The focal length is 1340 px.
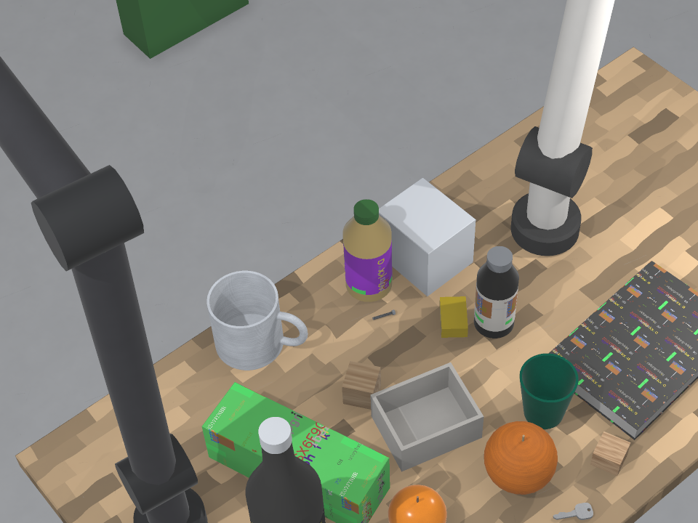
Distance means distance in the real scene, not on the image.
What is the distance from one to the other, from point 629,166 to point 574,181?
0.745 ft

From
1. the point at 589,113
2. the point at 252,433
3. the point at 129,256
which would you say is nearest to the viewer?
the point at 252,433

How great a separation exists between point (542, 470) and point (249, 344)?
37.6 cm

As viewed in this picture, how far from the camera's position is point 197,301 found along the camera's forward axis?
105.09 inches

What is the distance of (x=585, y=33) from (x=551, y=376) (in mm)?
399

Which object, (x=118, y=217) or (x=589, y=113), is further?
(x=589, y=113)

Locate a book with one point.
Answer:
[637, 349]

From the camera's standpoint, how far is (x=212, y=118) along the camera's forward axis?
298.0 centimetres

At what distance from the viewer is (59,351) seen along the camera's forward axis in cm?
260.6

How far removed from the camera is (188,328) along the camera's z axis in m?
2.630

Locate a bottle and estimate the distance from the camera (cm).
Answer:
(496,294), 158.5 cm

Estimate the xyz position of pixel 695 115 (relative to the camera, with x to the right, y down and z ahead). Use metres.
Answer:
(0.486, -0.205, 1.877)

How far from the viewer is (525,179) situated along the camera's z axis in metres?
1.652

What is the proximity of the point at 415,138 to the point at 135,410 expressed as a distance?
5.755 feet

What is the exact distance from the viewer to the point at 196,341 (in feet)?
5.474

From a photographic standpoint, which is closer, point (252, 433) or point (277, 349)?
point (252, 433)

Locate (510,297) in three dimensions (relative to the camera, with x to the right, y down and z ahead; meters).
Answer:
(0.192, 0.043, 1.595)

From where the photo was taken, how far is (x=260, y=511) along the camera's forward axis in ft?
4.282

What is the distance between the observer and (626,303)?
1653 mm
